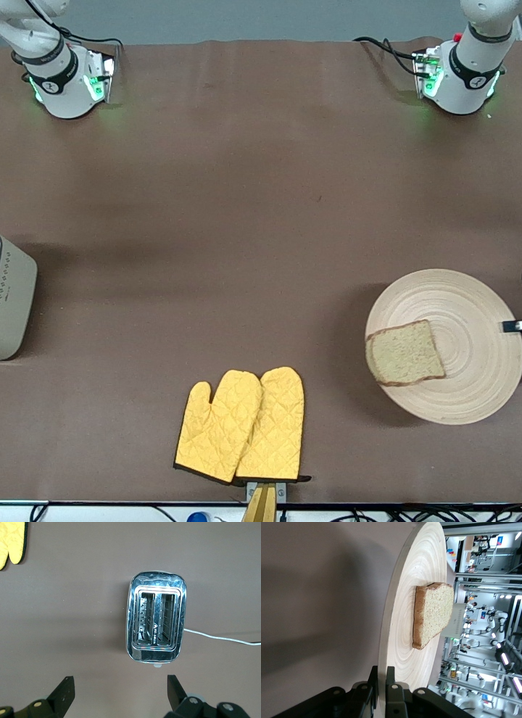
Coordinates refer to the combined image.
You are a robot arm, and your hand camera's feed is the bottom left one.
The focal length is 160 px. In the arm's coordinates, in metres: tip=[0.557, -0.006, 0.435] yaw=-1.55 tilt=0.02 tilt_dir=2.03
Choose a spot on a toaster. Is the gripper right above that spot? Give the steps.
Toaster: pixel (157, 622)
Spot straight below the gripper: (128, 630)
Gap right in the image ≈ 0.078 m
Gap up in the image ≈ 0.022 m
Image right, in the arm's axes = (cos(yaw), sin(yaw)) = (cos(-1.55), sin(-1.55)) = (0.021, -1.000)
Image up, in the arm's axes = (-sin(yaw), cos(yaw)) = (1.000, 0.021)
Move = gap right × image right + gap up × image up = 0.078 × (0.021, -1.000) + 0.022 × (1.000, 0.021) = (0.024, -0.078) m
Goal = tip + move = (0.557, -0.006) + (0.024, -0.078) = (0.581, -0.084) m
Distance to move = √(0.024² + (-0.078)²) = 0.082 m
Lined up (within 0.02 m)? 0.082 ≥ 0.02, so no
